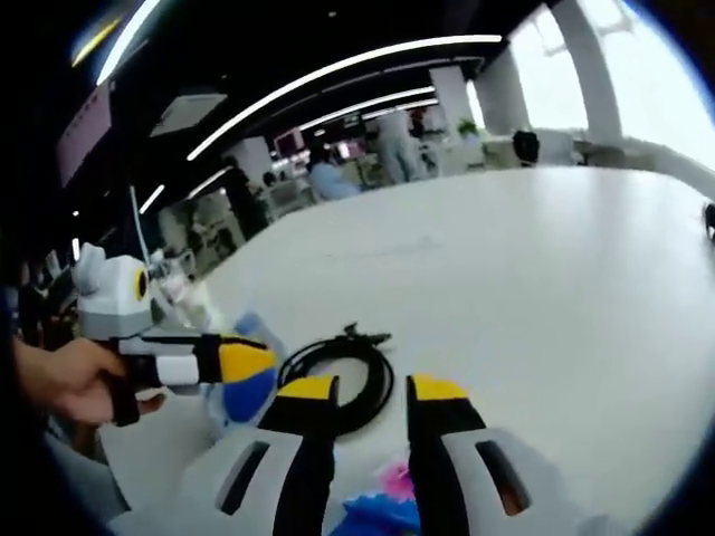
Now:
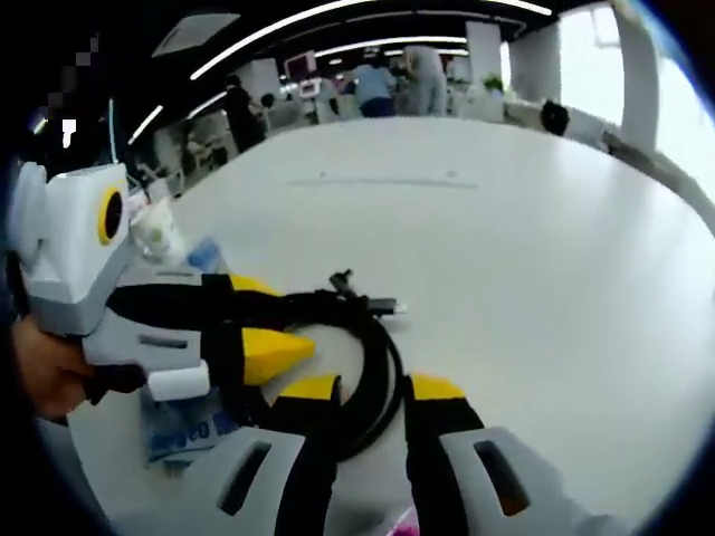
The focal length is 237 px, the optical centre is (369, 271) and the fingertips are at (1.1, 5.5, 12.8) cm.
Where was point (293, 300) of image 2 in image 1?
[321, 345]
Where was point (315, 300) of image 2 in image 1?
[335, 343]
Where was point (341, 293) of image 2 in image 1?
[350, 335]
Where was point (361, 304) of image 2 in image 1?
[363, 339]
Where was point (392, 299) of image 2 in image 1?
[388, 334]
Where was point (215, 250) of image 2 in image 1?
[258, 321]
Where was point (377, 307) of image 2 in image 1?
[372, 338]
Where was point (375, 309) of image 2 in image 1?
[372, 339]
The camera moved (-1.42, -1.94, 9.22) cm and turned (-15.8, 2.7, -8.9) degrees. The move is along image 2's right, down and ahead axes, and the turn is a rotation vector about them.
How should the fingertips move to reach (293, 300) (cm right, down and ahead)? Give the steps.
Same point in image 1: (321, 345)
Lens distortion: too large to triangulate
Depth by eye ≈ 15.6 cm
Right of the camera ≈ -5.2 cm
Down from the camera ≈ 2.0 cm
From the fingertips = (right, down, depth) − fingertips = (-5.2, 2.0, 15.6) − (1.1, 5.5, 12.8) = (-6.3, -3.5, 2.8) cm
If I closed now, would that point be between the fingertips? no
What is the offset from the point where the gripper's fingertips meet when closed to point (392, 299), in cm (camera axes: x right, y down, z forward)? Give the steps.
Same point in image 1: (388, 334)
Lens distortion: small
Corrected for the turn = (388, 334) rotated by (15.8, -2.7, 8.9) degrees = (372, 269)
Shift in y = 269 − 299 = -30 px
Pixels from centre = 269 − 271 = -2 px
Depth = (focal length × move down − pixels from centre × move ahead) / shift = (237 × (-1.94) − (-2) × 9.22) / (-30) = (-459.78 − (-18.44)) / (-30) = -441.34 / (-30) = 14.7 cm
Right of the camera = (x − centre x) × depth / focal length = (392 − 369) × 14.7 / 237 = 1.4 cm
Down from the camera = (y − centre y) × depth / focal length = (299 − 271) × 14.7 / 237 = 1.7 cm
From the fingertips = (right, down, depth) − fingertips = (1.4, 1.7, 14.7) − (1.1, 5.5, 12.8) = (0.3, -3.8, 1.9) cm
If I closed now, would that point be between the fingertips? no
